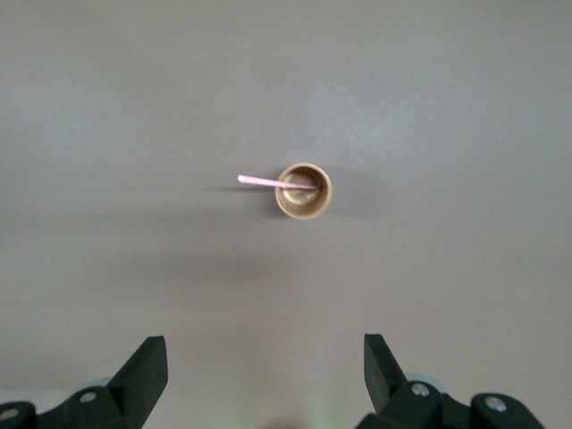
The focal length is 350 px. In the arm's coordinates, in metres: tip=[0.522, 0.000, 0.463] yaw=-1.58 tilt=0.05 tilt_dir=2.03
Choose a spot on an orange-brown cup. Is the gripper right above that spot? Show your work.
Orange-brown cup: at (300, 206)
Spot straight below the gripper: (291, 213)
Offset right in the picture ≈ 0.017 m
Offset up in the picture ≈ 0.016 m
Picture right, in the arm's axes = (cos(yaw), sin(yaw)) = (cos(-1.58), sin(-1.58)) = (-0.009, -1.000)
Picture up, in the arm's axes = (-sin(yaw), cos(yaw)) = (1.000, -0.009)
Move = offset right · picture right + offset up · picture up = 0.017 · (-0.009, -1.000) + 0.016 · (1.000, -0.009) = (0.016, -0.017) m
Goal = tip + move = (0.522, 0.000) + (0.016, -0.017) = (0.538, -0.017) m
Distance to move = √(0.016² + (-0.017)²) = 0.023 m
Lined up (within 0.02 m)? 0.023 ≥ 0.02, so no
